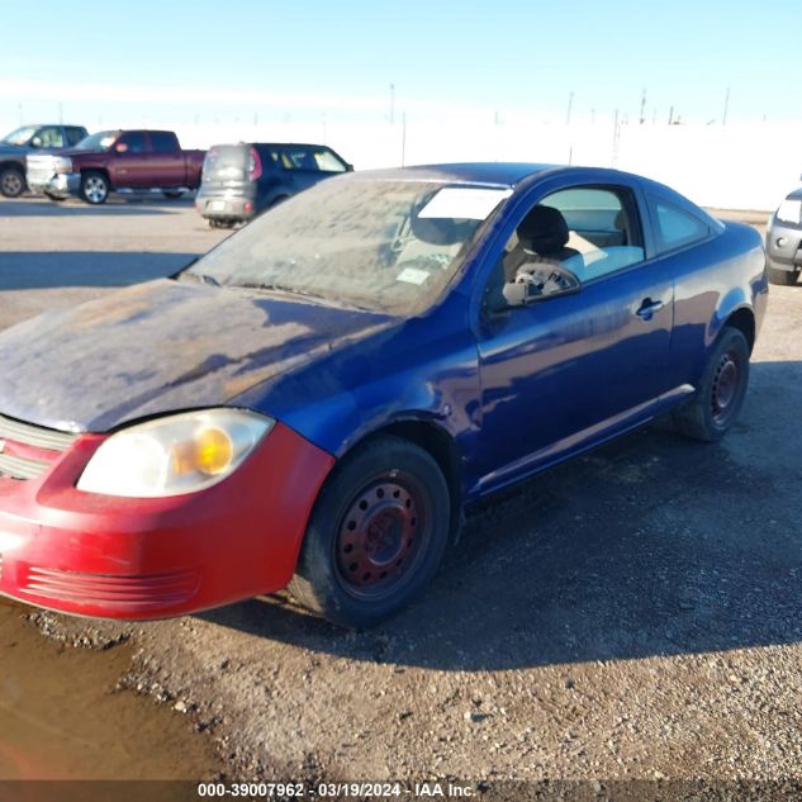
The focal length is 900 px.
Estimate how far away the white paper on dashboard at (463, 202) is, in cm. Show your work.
Edge pixels: (417, 215), (510, 191)
Actual size ≈ 40.4 cm
Size in pixels = sqrt((510 - 417)^2 + (215 - 191)^2) = 96 px
Depth = focal length * actual size / size in pixels = 900 * 40.4 / 96 = 378.8 cm
